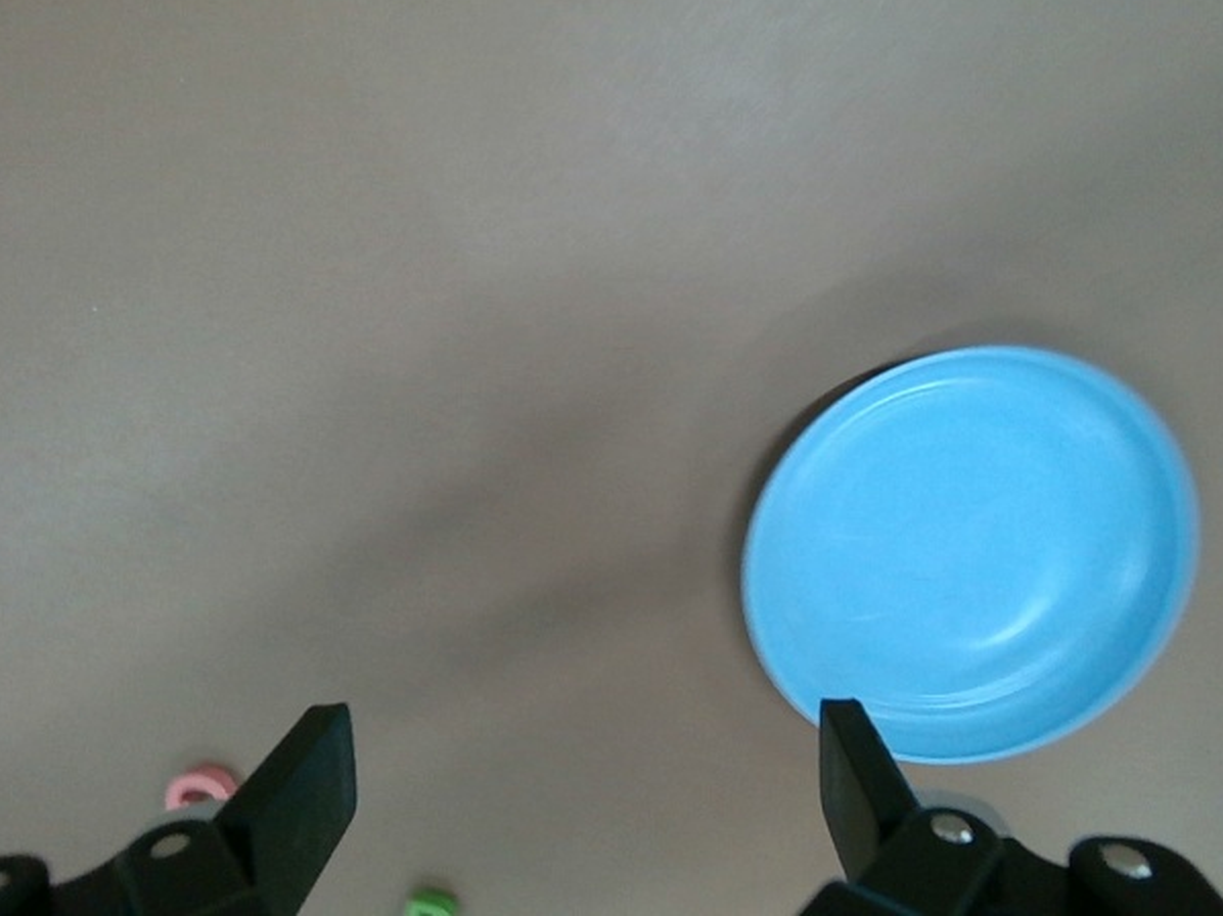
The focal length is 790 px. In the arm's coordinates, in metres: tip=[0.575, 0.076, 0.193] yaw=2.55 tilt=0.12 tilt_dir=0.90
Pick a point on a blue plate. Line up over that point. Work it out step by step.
Blue plate: pixel (972, 548)
Going straight down, the gripper lands at: (613, 459)
Offset right in the image ≈ 0.166 m
Offset up in the image ≈ -0.045 m
Image right, in the arm's axes = (cos(yaw), sin(yaw)) = (cos(2.55), sin(2.55)) = (-0.830, 0.558)
Image up, in the arm's axes = (-sin(yaw), cos(yaw)) = (-0.558, -0.830)
Move = offset right × image right + offset up × image up = 0.166 × (-0.830, 0.558) + (-0.045) × (-0.558, -0.830) = (-0.113, 0.130) m
Goal = tip + move = (0.575, 0.076) + (-0.113, 0.130) = (0.462, 0.206) m
Distance to move = √((-0.113)² + 0.130²) = 0.172 m
Lined up already (within 0.02 m)? 0.172 ≥ 0.02, so no
